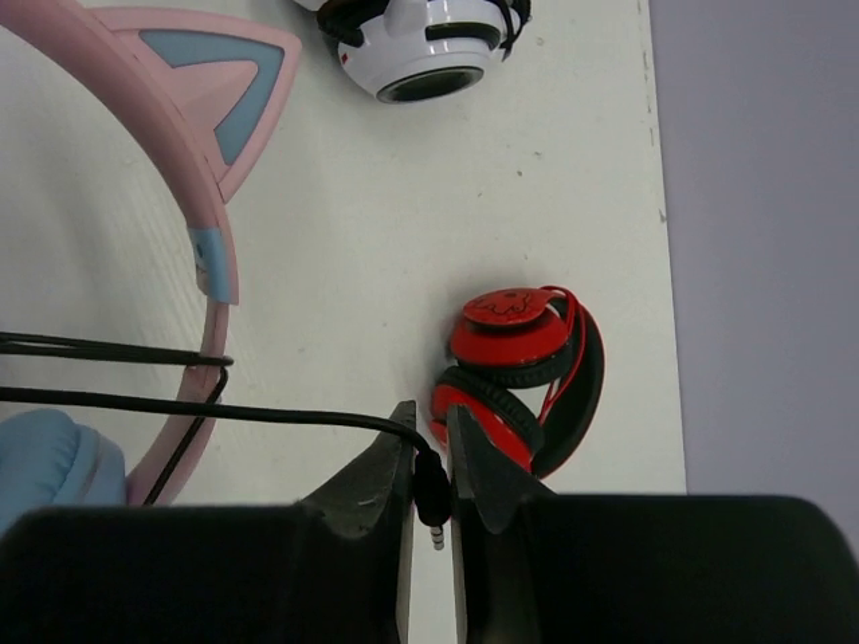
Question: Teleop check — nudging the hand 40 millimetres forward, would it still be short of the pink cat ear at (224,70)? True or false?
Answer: True

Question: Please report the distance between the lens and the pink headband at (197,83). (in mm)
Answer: 136 millimetres

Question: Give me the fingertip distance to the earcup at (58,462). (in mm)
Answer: 106 millimetres

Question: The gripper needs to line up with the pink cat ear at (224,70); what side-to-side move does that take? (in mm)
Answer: Left 54 millimetres

